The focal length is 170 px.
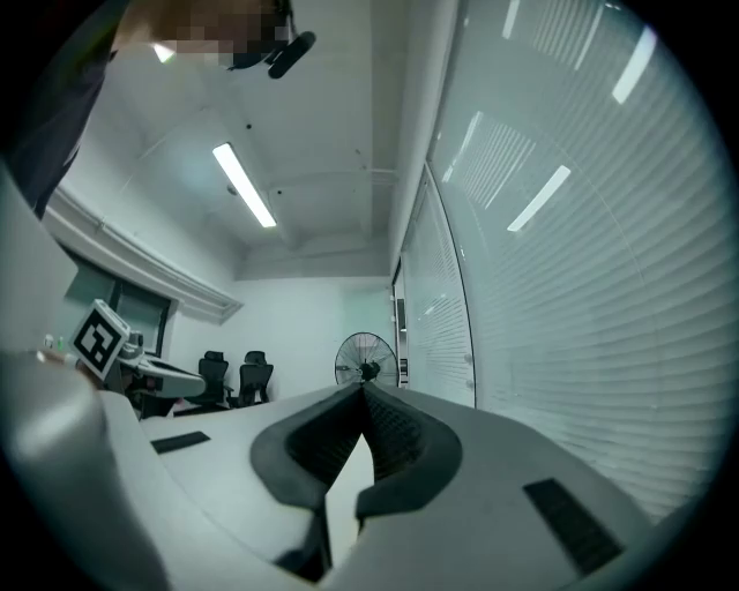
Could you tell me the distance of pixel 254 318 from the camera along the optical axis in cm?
271.8

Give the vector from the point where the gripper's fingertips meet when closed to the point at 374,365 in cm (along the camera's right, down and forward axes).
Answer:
(8.4, 64.1, 155.4)

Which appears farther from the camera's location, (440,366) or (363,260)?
(363,260)

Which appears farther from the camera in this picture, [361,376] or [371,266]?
[371,266]

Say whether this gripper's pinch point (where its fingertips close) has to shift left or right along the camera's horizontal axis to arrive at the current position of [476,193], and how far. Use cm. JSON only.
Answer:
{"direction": "right", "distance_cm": 40.9}

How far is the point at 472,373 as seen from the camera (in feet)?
1.79

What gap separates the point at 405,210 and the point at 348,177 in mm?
1002

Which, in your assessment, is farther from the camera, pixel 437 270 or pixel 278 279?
pixel 278 279

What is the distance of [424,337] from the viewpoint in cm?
118.0

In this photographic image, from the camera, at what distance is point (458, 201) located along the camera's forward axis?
2.149 ft

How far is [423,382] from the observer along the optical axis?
1129 millimetres

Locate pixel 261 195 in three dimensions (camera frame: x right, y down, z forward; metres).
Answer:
(-1.218, -1.160, 1.671)

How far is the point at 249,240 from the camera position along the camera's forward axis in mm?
3083

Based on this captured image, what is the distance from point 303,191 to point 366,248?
1.46 m

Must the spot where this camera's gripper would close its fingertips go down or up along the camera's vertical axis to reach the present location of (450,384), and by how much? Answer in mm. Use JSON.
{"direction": "down", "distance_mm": 369}

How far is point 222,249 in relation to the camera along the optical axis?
263.8 cm

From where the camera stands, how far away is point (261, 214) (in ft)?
6.17

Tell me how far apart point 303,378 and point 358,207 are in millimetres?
2865

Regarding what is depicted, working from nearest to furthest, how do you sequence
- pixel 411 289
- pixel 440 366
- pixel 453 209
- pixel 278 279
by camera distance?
pixel 453 209 → pixel 440 366 → pixel 411 289 → pixel 278 279

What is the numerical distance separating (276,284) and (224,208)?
5.283ft

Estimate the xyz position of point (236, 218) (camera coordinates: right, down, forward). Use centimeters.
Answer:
(-231.1, -136.4, 250.5)

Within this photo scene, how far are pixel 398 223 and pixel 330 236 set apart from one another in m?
1.69

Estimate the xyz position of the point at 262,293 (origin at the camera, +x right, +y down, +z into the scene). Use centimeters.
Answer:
(-187.8, -3.5, 286.6)

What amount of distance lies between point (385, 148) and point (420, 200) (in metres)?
1.24

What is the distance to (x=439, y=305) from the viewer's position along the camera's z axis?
922 millimetres

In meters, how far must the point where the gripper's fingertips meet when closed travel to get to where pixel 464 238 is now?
0.73

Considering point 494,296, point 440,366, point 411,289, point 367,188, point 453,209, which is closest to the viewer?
point 494,296
